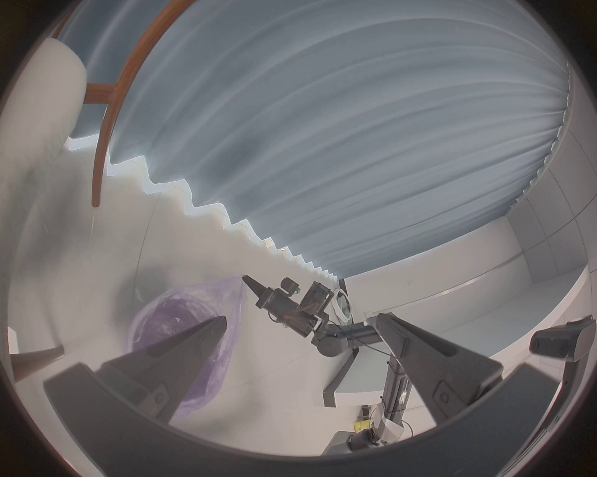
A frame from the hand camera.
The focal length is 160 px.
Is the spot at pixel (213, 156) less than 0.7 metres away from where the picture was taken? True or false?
true
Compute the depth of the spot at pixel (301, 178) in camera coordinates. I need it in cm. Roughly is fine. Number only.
60
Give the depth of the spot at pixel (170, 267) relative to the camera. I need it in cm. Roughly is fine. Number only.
48
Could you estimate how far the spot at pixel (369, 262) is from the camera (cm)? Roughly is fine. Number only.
170
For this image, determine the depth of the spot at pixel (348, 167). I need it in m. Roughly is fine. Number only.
0.55
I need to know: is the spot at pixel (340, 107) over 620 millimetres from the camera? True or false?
false
